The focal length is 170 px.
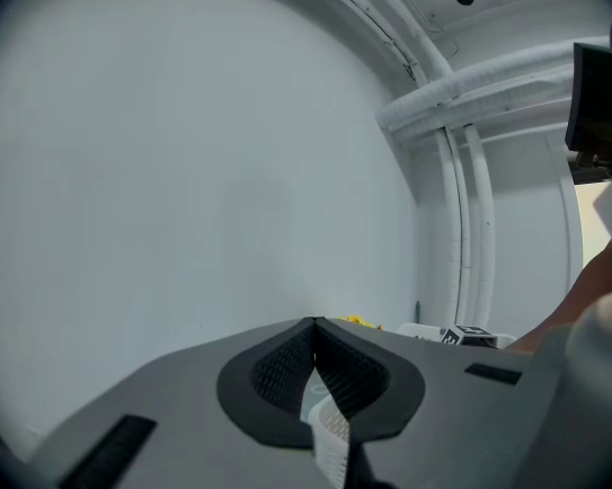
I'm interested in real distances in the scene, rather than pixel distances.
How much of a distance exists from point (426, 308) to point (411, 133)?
4.181 ft

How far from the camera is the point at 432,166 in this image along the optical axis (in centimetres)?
106.0

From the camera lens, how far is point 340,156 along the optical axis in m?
0.674

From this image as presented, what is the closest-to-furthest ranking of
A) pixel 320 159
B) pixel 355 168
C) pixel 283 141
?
pixel 283 141
pixel 320 159
pixel 355 168

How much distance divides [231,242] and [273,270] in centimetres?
14.7

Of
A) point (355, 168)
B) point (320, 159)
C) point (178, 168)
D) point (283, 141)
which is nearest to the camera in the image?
point (178, 168)

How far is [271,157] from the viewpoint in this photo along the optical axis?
49.7 centimetres

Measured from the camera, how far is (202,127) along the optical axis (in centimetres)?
37.6

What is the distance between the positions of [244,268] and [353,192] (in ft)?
1.792

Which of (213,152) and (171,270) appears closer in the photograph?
(171,270)

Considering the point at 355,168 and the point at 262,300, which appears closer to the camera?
the point at 262,300

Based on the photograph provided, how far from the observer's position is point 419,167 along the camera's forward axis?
1.138 m

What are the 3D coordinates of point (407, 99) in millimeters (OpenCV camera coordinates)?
(584, -838, 696)

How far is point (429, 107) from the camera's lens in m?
0.664

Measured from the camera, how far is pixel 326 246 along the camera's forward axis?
0.619 meters

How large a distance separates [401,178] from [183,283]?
4.195 ft

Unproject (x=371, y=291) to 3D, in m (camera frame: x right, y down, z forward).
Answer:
(0.315, 0.230, 0.780)

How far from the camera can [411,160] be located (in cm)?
115.7

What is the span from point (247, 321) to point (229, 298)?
3.53 inches

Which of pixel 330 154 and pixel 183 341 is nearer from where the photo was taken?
pixel 183 341

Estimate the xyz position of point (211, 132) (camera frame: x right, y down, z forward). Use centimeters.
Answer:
(-27.2, -31.3, 39.1)

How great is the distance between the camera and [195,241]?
15.22 inches

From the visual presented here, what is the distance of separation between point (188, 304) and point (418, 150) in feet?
5.630
